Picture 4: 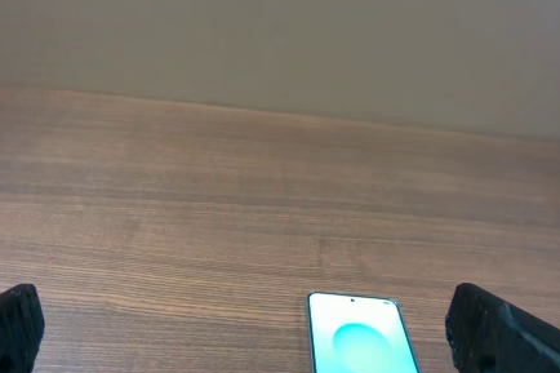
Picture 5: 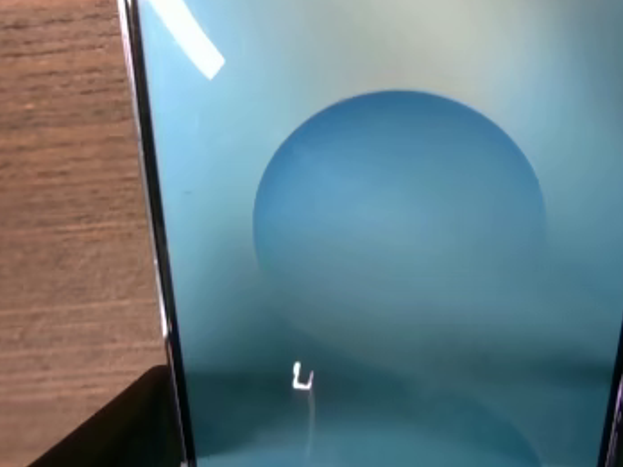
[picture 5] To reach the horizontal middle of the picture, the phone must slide left.
